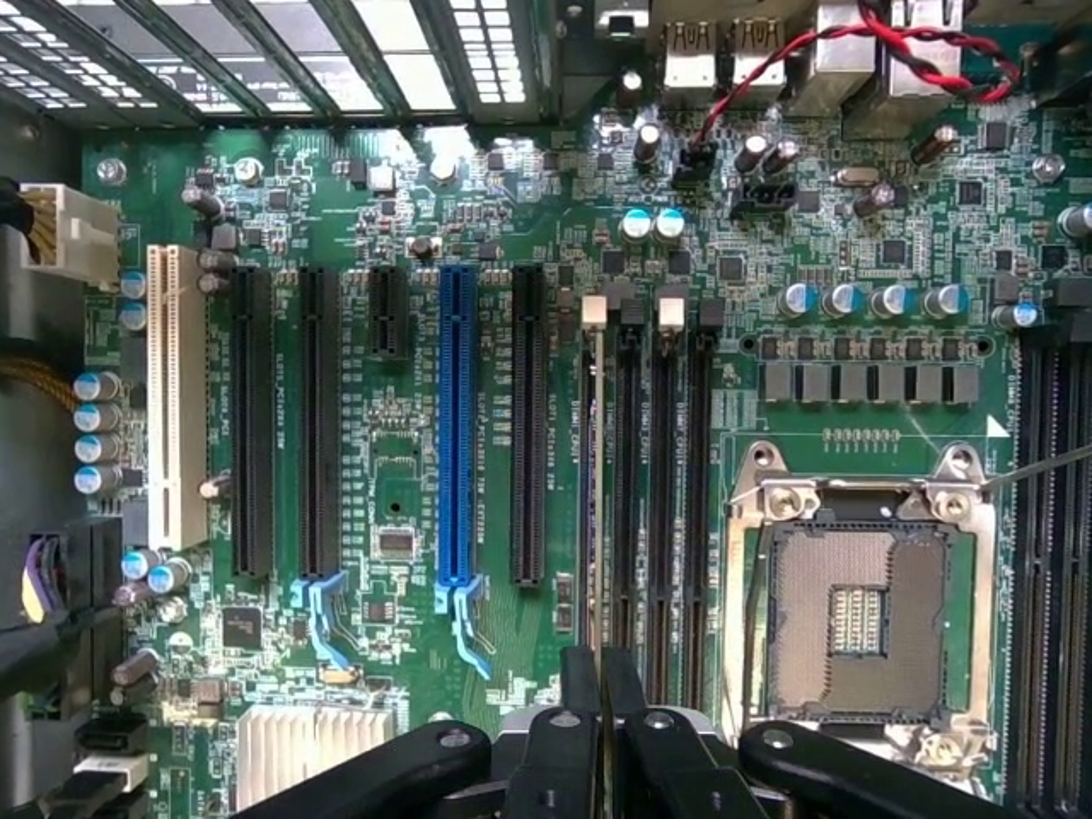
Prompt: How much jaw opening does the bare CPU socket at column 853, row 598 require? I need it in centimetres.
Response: 4.9cm

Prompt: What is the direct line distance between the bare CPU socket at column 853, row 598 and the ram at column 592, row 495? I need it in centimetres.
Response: 8.1cm

